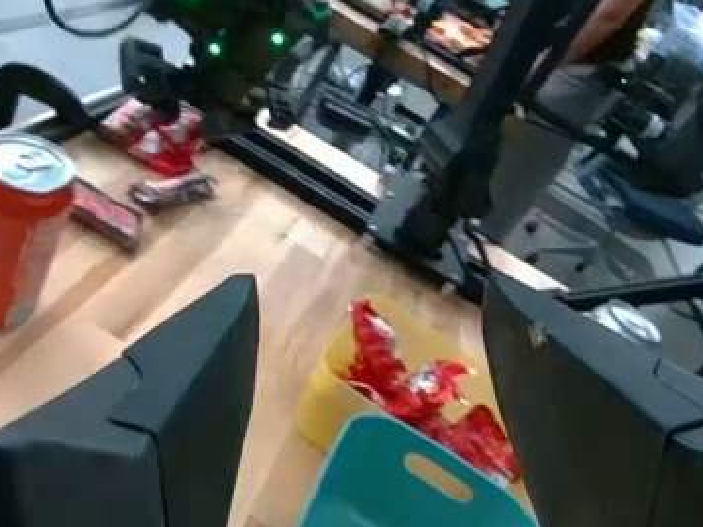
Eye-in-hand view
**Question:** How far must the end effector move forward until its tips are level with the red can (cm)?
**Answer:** 24.0 centimetres

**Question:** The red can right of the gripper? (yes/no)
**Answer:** no

